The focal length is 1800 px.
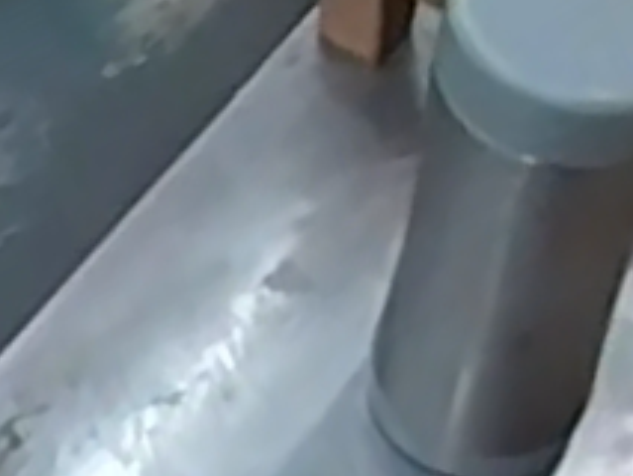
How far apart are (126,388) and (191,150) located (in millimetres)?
116

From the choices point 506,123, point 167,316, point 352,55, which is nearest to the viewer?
point 506,123

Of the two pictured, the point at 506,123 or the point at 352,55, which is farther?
the point at 352,55

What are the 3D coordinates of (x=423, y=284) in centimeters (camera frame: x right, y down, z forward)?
(3.2, 1.4, 55.5)

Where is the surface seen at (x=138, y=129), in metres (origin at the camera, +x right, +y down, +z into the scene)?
(-0.070, -0.043, 0.711)

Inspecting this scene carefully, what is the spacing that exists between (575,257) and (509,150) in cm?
5.0

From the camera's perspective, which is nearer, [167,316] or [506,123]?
[506,123]

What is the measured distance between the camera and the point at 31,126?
28.62 inches

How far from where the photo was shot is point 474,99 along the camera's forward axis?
48.7cm

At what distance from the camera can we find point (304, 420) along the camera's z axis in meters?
0.597

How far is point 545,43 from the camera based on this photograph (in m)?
0.477

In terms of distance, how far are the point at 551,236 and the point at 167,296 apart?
0.532ft

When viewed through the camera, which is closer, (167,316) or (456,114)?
(456,114)

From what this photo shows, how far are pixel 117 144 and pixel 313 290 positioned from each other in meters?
0.122

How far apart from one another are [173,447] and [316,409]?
0.050 meters

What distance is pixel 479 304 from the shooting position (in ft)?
1.770

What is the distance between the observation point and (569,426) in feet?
1.939

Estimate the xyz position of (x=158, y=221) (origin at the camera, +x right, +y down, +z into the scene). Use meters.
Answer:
(-0.057, -0.006, 0.647)

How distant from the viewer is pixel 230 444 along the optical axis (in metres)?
0.589

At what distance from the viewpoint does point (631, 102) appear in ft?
1.543

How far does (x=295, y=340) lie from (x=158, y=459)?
68 millimetres

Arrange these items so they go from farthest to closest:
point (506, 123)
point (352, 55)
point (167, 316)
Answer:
1. point (352, 55)
2. point (167, 316)
3. point (506, 123)

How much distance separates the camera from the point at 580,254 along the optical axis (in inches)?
20.67
